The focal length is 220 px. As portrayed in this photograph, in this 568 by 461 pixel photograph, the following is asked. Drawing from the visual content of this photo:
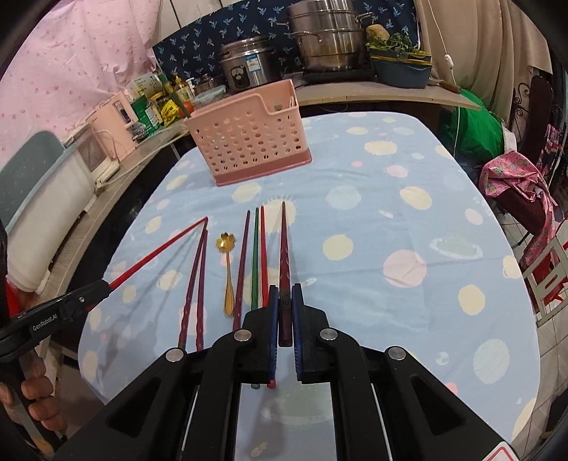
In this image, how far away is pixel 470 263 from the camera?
18.0 centimetres

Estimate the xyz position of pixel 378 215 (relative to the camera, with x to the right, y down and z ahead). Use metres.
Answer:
(0.114, -0.028, 0.255)

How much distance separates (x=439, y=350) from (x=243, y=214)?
11.89 inches

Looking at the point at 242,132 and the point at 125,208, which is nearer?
the point at 242,132

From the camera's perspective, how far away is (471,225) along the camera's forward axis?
0.680ft

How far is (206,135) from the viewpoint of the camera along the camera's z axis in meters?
0.318

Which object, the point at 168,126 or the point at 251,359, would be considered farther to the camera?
the point at 168,126

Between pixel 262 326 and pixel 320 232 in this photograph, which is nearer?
pixel 262 326

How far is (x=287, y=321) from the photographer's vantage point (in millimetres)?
109

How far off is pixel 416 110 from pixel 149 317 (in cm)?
91.5

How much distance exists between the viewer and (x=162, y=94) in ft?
2.854

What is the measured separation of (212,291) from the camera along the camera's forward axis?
24.9cm

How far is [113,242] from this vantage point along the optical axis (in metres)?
0.633

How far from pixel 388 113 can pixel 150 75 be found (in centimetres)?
128.7

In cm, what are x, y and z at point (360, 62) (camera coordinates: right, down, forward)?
(28.7, -67.7, 60.5)

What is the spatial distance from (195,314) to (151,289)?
100 millimetres

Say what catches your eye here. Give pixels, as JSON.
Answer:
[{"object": "green bag", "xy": [476, 131]}, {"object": "dark red chopstick", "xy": [284, 244]}]

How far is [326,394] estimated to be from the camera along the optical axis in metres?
0.151
